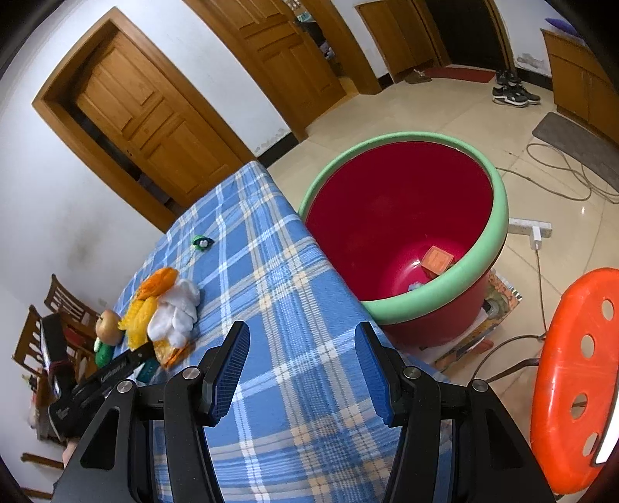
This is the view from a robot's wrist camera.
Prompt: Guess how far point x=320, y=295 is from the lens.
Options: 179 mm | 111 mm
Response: 179 mm

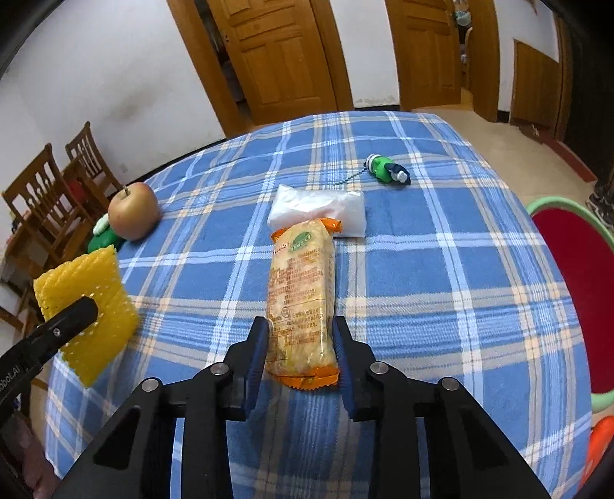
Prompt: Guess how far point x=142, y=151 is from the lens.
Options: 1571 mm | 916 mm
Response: 1571 mm

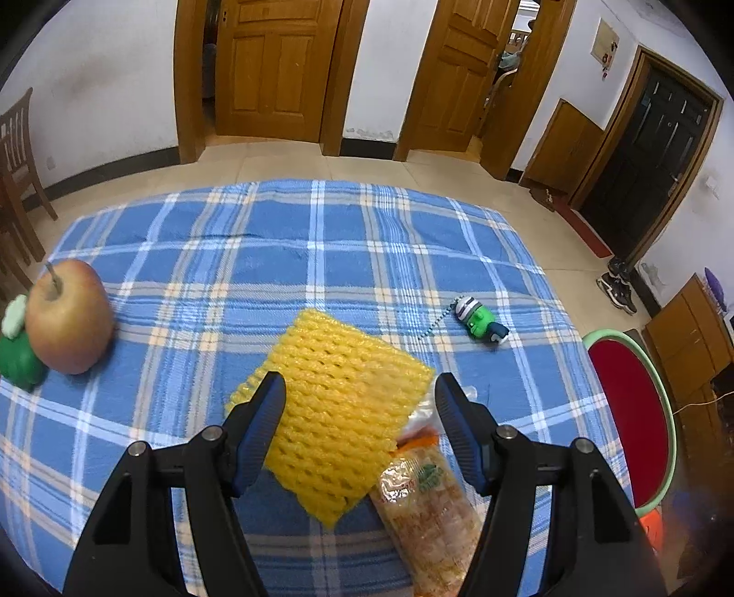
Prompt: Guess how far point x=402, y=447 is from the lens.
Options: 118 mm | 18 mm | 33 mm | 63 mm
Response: 118 mm

